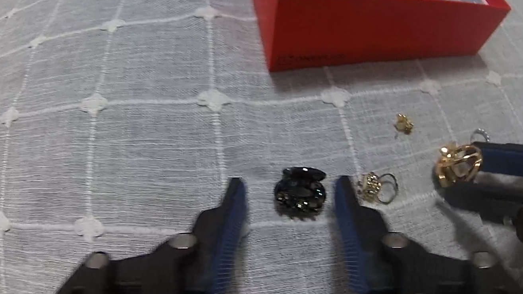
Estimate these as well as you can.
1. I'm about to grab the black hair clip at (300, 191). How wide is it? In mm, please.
23 millimeters.
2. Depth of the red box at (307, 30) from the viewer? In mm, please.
150 millimeters.
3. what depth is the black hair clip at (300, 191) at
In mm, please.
126 millimeters.
